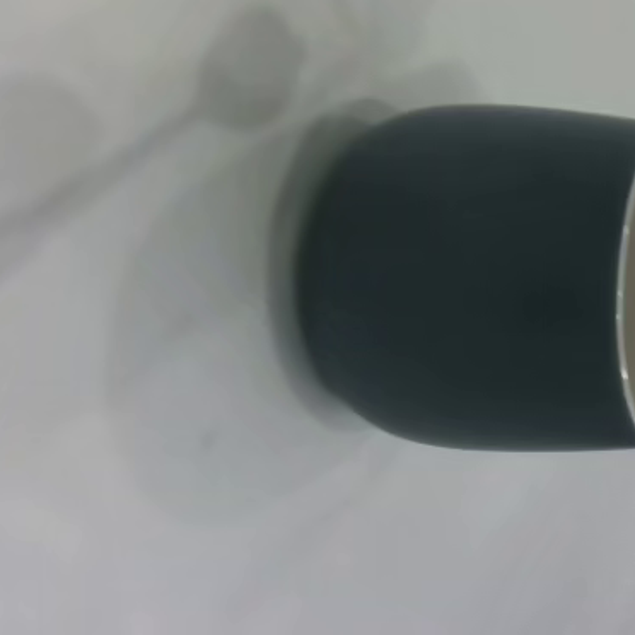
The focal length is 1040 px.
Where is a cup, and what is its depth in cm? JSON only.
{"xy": [502, 263], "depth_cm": 24.5}
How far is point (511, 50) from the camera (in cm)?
39.6
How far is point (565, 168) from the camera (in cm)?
24.9
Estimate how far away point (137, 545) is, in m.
0.230
